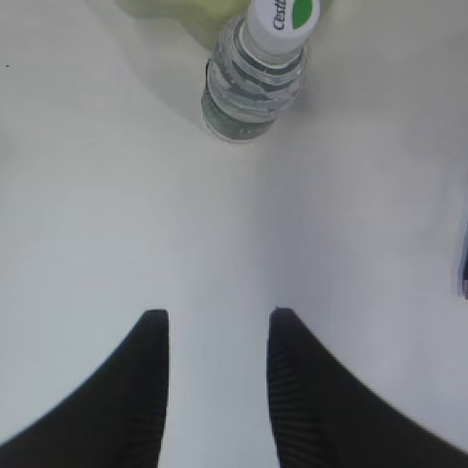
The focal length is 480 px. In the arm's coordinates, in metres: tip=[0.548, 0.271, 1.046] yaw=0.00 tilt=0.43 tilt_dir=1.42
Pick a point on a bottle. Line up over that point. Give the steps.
Bottle: pixel (257, 63)
Spot straight below the gripper: (189, 279)
Gap right in the image ≈ 0.030 m
Gap up in the image ≈ 0.124 m
Image right, in the arm's axes = (cos(yaw), sin(yaw)) = (cos(0.00), sin(0.00)) = (1.000, 0.000)
Image up, in the arm's axes = (-sin(yaw), cos(yaw)) = (0.000, 1.000)
Move = gap right × image right + gap up × image up = 0.030 × (1.000, 0.000) + 0.124 × (0.000, 1.000) = (0.030, 0.124) m
Target = tip + move = (0.548, 0.271) + (0.030, 0.124) = (0.578, 0.395) m
Distance to move = √(0.030² + 0.124²) = 0.128 m
Lined up to begin with (within 0.02 m)? 0.128 ≥ 0.02, so no
